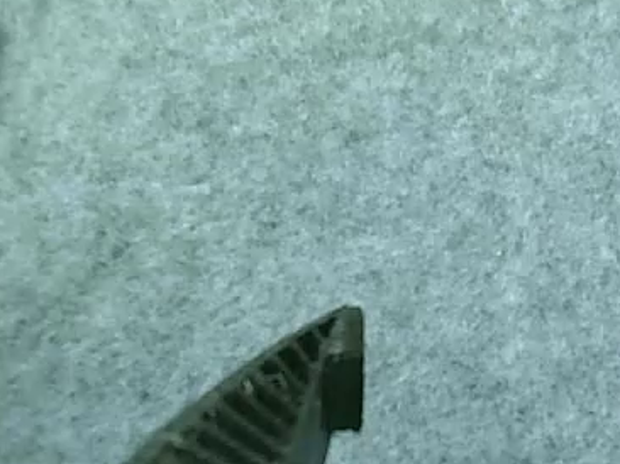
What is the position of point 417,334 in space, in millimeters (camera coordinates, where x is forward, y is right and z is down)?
(145, 20, 20)

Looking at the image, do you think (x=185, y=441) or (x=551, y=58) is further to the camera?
(x=551, y=58)

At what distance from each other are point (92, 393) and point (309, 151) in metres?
0.058

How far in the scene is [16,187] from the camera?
149mm

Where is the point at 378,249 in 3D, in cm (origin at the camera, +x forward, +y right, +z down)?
(14.8, 1.3, 0.3)

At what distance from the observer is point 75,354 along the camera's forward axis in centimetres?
14.4

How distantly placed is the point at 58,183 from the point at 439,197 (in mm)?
72

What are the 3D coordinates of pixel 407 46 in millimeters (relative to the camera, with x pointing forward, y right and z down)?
(156, 20, -39)

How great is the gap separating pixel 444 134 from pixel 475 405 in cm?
5.4

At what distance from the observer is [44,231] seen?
5.82 inches

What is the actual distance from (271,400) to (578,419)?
71mm

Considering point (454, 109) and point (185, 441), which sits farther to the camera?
point (454, 109)

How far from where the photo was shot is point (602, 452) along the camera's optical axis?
142 mm

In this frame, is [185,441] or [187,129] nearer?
[185,441]

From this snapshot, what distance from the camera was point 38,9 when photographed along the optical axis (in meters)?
0.156

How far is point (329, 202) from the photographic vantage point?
0.150 meters

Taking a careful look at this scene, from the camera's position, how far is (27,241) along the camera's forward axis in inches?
5.81

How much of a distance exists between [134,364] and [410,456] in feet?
0.172

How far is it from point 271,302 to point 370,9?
0.064 meters

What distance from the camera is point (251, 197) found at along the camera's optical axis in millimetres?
149

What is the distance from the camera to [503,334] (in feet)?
0.478
